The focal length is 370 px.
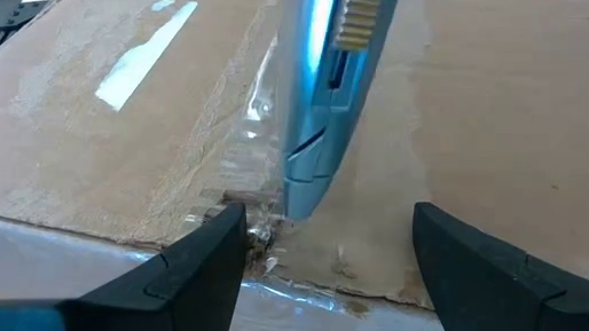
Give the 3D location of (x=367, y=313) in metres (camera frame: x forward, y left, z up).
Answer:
(0.105, -0.020, -0.042)

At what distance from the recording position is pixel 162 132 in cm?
15.6

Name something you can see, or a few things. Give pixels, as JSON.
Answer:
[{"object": "clear tape", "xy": [259, 121]}, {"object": "blue cutter", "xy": [327, 76]}]

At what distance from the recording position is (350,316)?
0.108 metres

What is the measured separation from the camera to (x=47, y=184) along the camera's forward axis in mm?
144

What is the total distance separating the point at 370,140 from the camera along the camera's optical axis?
0.141 m

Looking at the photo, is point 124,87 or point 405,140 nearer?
point 405,140

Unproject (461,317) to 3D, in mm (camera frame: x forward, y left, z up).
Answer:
(81, -37, -33)

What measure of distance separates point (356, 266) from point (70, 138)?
0.134 metres

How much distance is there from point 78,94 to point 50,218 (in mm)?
71

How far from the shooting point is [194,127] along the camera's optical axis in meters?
0.156

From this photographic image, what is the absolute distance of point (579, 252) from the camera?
0.343 ft

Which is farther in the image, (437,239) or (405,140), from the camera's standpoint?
(405,140)

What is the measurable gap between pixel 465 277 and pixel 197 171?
0.314ft

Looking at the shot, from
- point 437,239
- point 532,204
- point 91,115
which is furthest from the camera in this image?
point 91,115

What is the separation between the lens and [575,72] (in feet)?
0.530

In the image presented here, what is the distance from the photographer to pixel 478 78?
16.3cm

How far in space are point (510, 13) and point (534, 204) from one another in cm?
12.9
